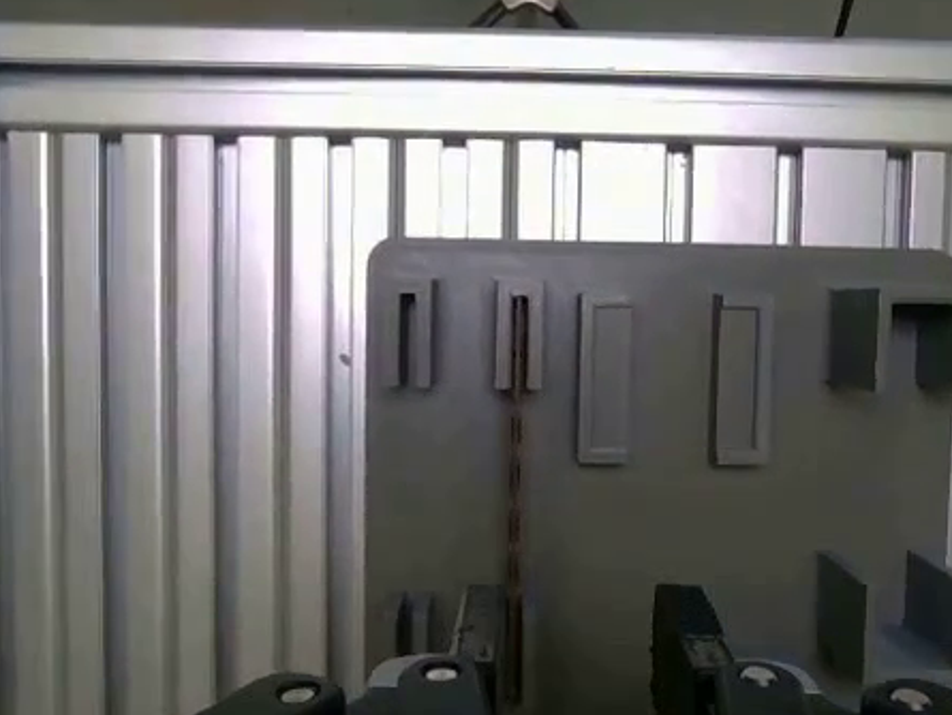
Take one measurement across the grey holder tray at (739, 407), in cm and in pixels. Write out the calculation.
Actual size ≈ 20.5 cm
Edge pixels: (366, 534), (943, 545)
Size in the image = sqrt((943 - 366)^2 + (545 - 534)^2) = 577 px
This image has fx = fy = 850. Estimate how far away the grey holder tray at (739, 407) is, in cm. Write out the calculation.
Distance from the camera = focal length * actual size / size in the image = 850 * 20.5 / 577 = 30.2 cm
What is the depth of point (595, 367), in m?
0.29
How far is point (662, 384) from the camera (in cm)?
29.2
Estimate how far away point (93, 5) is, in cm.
106.7
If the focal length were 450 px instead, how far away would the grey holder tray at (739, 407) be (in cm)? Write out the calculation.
Distance from the camera = focal length * actual size / size in the image = 450 * 20.5 / 577 = 16.0 cm
